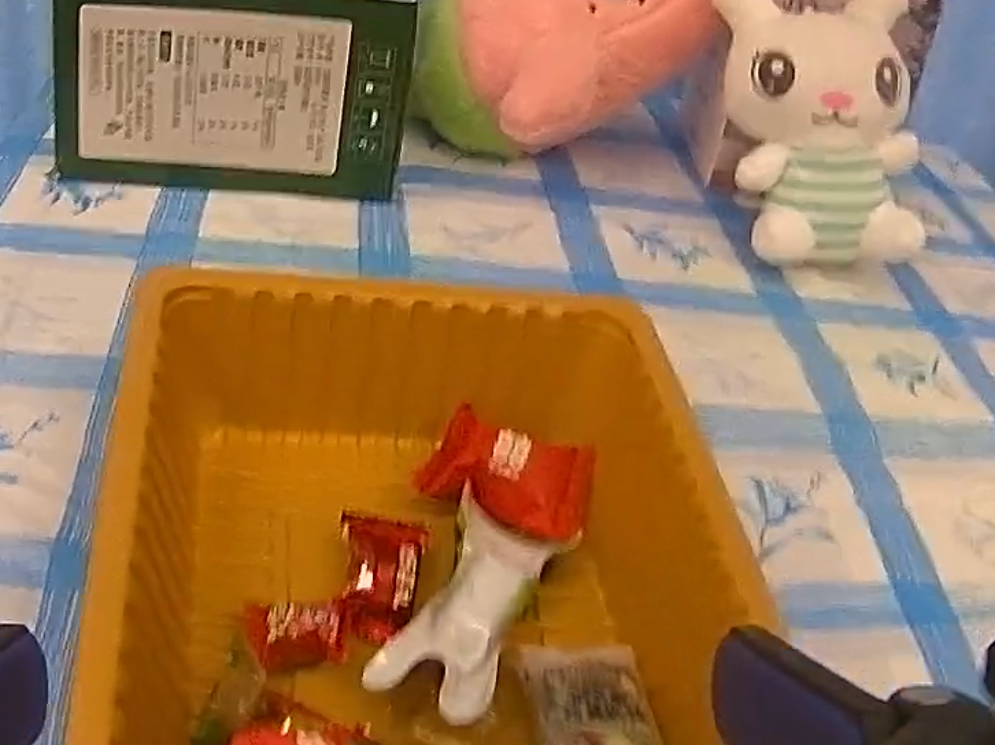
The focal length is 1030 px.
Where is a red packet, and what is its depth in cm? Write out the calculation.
Location: (533, 488)
Edges: (436, 448), (587, 503)
Apparent size = √((587 − 436)² + (503 − 448)²) = 161 px
Real size ≈ 6.6 cm
Depth = focal length × real size / apparent size = 1030 × 6.6 / 161 = 42.2 cm
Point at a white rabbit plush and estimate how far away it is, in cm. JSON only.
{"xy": [816, 86], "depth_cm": 55.9}
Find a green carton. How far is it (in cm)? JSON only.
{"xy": [229, 43], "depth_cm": 54.3}
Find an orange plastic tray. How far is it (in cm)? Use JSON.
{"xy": [274, 401], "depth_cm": 43.5}
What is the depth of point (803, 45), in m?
0.561
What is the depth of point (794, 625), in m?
0.392
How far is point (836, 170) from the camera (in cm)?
57.7
